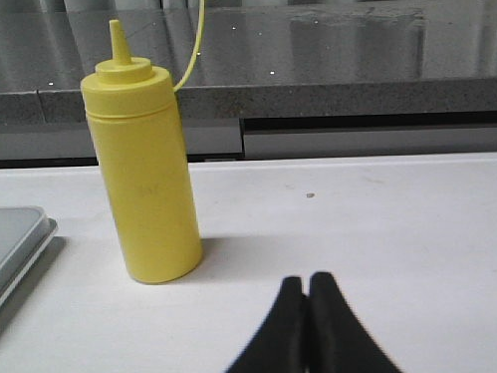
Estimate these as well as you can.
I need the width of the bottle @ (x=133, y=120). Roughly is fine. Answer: 59 millimetres
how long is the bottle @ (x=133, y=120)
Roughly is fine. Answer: 201 millimetres
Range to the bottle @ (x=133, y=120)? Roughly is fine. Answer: 331 millimetres
